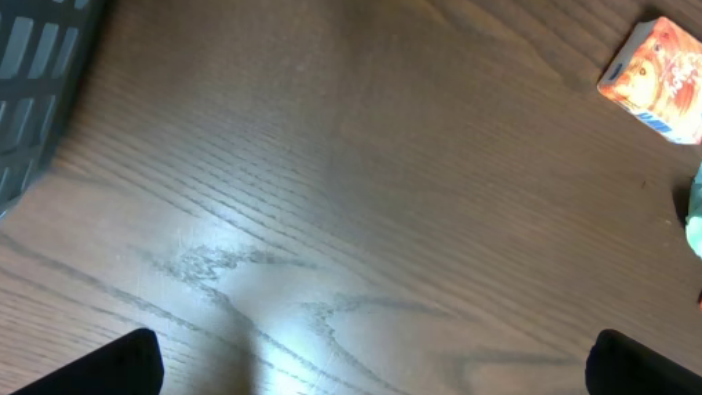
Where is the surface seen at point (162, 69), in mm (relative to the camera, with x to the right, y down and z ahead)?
(-118, -80, 286)

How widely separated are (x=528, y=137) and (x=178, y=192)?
24.2 centimetres

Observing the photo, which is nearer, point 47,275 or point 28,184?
point 28,184

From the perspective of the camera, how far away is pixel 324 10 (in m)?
0.282

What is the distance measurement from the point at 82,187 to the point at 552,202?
1.058 ft

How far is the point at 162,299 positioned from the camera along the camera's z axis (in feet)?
1.049

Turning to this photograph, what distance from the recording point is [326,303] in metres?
0.327

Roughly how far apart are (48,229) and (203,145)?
4.65 inches

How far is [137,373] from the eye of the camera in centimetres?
9.2

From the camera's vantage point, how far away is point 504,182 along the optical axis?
313 mm

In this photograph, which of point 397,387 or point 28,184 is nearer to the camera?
point 28,184

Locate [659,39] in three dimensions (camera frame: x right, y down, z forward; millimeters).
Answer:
(194, -99, 268)

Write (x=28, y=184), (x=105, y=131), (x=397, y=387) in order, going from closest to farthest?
(x=28, y=184) < (x=105, y=131) < (x=397, y=387)

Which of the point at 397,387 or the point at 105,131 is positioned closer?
the point at 105,131

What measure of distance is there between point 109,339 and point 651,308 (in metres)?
0.410

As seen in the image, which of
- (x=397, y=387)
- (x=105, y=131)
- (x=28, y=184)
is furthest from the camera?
(x=397, y=387)

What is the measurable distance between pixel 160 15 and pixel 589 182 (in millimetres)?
309

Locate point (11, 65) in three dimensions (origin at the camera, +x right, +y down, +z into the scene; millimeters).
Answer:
(-136, -53, 184)

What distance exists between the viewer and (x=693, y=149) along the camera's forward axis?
1.030 ft

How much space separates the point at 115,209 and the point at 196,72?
10.6 centimetres

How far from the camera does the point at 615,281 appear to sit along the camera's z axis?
0.334 m

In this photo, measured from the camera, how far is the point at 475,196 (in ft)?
1.030

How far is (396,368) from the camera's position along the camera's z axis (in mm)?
341
